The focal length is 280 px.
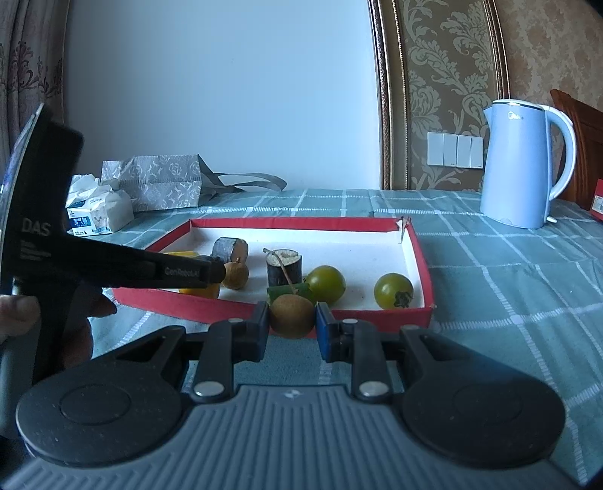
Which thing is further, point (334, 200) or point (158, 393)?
point (334, 200)

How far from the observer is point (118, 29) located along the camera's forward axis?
700mm

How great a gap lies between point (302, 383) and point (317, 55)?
78.9cm

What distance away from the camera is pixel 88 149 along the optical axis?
912mm

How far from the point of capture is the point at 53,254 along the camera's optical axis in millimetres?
93

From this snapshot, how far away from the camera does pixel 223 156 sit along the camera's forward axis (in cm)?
82.9

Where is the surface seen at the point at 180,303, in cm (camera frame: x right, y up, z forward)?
(-9.9, -5.7, 23.2)

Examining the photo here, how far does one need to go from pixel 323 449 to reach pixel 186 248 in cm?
38.8

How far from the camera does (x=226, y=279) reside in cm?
27.5

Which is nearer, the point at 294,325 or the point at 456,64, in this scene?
the point at 294,325

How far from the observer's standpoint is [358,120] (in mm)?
714

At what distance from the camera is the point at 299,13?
0.62 metres

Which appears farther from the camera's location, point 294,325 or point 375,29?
point 375,29

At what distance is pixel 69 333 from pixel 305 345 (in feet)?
0.55

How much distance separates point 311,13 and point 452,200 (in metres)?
0.64

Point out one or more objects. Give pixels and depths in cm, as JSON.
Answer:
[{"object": "checked green cloth", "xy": [508, 283], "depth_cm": 24.5}, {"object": "brown round fruit", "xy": [292, 314], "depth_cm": 12.7}]

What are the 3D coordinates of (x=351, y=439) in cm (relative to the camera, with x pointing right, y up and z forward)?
(1.1, -3.7, 4.1)

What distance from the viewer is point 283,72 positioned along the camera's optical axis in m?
0.70
